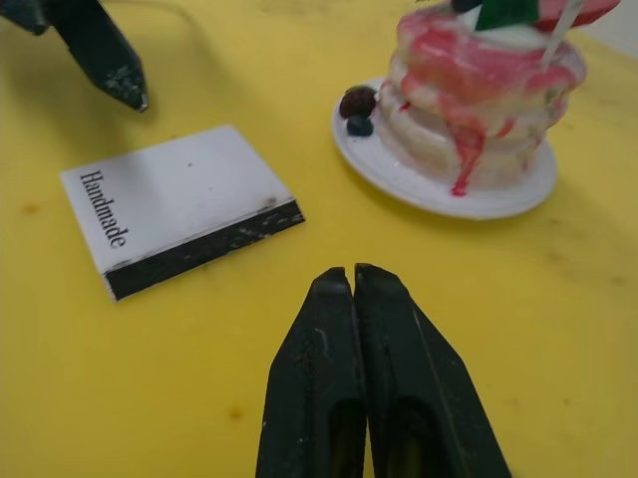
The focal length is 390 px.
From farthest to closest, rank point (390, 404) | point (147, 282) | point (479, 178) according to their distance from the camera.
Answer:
point (479, 178)
point (147, 282)
point (390, 404)

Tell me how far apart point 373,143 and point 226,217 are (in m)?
0.082

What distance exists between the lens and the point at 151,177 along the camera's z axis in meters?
0.176

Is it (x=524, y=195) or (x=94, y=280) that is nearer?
(x=94, y=280)

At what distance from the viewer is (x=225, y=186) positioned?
0.581 ft

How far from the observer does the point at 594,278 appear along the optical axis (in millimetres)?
175

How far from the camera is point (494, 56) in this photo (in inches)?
5.75

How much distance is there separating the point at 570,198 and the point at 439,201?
8.8 centimetres

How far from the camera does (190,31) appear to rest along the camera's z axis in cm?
27.3

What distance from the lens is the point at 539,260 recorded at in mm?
178

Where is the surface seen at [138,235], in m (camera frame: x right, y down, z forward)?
(-0.075, -0.002, 0.155)

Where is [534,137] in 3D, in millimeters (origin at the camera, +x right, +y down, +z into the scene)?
(93, -45, 167)

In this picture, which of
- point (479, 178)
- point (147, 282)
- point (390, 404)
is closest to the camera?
point (390, 404)

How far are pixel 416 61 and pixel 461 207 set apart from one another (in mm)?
67

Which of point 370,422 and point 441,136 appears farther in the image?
point 441,136

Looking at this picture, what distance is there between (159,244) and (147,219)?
0.049 ft

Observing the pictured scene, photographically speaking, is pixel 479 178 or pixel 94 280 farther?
pixel 479 178

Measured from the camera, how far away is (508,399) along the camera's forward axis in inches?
5.26

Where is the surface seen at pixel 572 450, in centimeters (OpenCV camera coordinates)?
(8.2, 6.9, 12.5)

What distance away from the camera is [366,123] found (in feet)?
0.641

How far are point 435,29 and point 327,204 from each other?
3.45 inches

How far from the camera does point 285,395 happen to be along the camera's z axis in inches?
2.42

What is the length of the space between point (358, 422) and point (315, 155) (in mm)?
160
